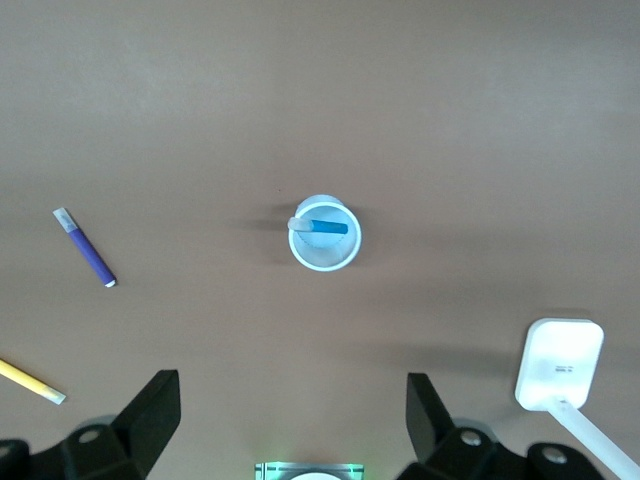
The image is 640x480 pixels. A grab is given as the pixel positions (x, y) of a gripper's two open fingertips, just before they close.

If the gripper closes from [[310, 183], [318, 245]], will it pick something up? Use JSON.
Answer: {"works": true}

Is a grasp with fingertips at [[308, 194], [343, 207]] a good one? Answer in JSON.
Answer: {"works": false, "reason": "finger_hits_object"}

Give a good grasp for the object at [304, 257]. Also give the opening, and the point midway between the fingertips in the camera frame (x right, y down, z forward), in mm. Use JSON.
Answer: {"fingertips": [[284, 235], [317, 234]], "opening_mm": 43, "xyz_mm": [-27, -9, 508]}

